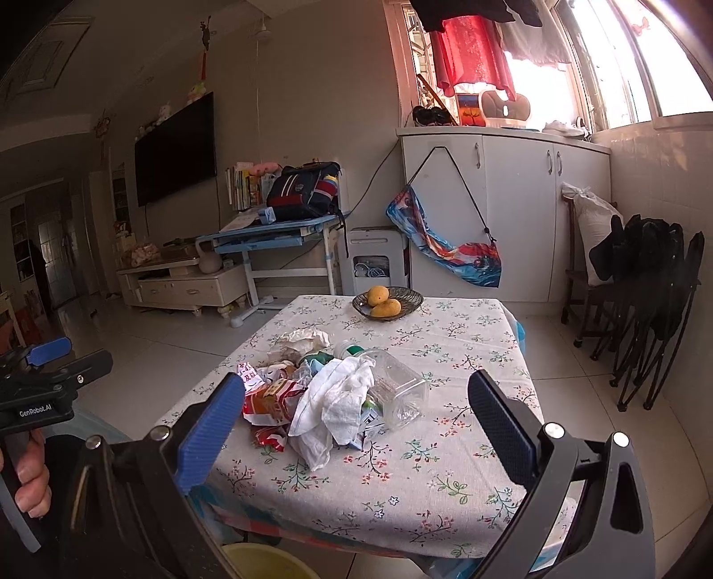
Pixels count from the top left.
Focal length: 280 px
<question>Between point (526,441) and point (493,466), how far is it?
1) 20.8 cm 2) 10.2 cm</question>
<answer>1</answer>
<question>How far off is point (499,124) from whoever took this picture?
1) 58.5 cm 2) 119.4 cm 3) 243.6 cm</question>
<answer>2</answer>
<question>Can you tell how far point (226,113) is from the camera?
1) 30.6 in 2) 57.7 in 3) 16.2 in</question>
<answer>2</answer>
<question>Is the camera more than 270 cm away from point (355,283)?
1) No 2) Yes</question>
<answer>1</answer>
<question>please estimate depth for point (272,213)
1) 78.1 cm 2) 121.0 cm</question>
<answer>2</answer>
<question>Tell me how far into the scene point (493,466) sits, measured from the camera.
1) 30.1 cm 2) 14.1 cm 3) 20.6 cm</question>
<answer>3</answer>
